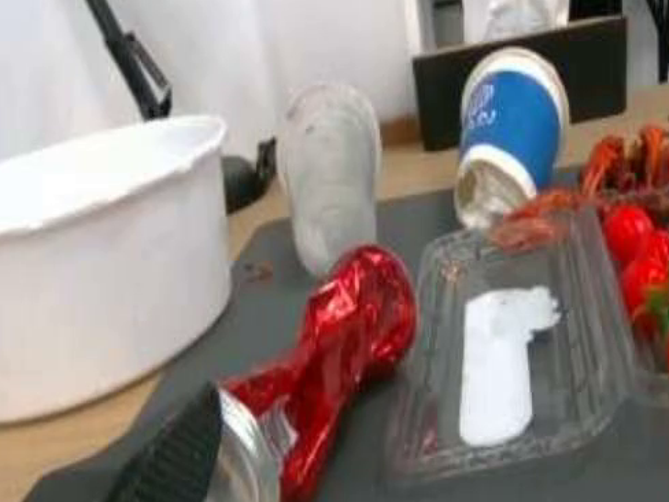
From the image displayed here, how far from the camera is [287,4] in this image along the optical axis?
81.0 centimetres

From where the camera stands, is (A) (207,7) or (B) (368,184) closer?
(B) (368,184)

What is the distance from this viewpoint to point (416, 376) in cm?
34.9

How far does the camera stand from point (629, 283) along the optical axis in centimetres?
33.1

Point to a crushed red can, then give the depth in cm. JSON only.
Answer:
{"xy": [314, 399], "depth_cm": 30.6}

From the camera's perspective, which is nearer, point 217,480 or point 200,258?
point 217,480

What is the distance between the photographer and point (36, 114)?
0.908 meters

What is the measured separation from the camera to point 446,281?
427mm

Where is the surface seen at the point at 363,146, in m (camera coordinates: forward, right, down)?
(0.533, 0.025, -0.061)

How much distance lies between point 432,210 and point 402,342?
0.238m

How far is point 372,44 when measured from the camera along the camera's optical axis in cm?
79.8

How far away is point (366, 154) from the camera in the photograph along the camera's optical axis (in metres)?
0.531

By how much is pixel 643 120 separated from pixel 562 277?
13.98 inches

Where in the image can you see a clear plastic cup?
(329, 173)

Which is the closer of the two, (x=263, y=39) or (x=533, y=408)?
(x=533, y=408)

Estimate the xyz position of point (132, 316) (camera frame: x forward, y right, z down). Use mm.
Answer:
(425, -121, 31)

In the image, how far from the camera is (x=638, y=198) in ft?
1.335

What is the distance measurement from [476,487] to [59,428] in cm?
26.7

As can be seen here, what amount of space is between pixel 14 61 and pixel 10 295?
1.893 feet
